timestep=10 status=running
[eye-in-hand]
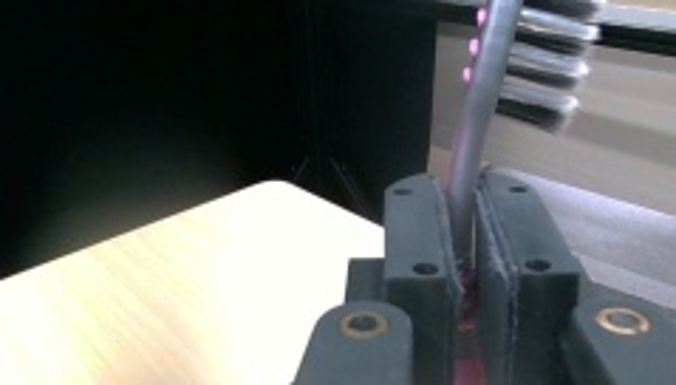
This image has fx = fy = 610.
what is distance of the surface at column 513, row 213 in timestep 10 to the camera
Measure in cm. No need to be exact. 9 centimetres
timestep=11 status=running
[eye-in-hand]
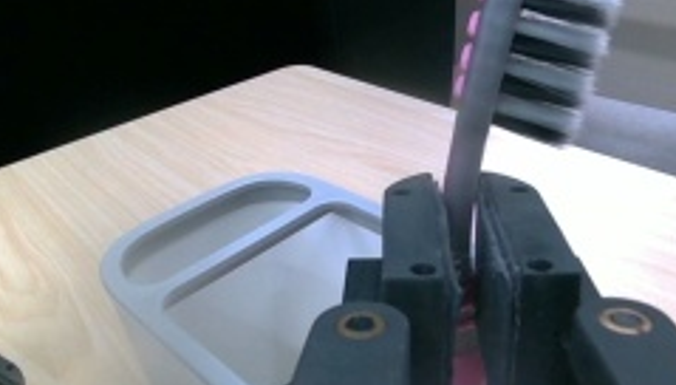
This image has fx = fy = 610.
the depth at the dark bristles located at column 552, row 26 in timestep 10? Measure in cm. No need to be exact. 9 centimetres
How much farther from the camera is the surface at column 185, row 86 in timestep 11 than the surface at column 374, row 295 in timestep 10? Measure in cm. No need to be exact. 135 centimetres
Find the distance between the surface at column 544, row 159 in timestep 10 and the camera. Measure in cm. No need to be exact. 161 centimetres
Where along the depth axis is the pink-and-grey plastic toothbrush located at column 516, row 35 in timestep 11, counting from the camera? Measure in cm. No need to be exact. 9 centimetres
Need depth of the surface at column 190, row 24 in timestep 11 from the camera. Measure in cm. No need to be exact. 140 centimetres
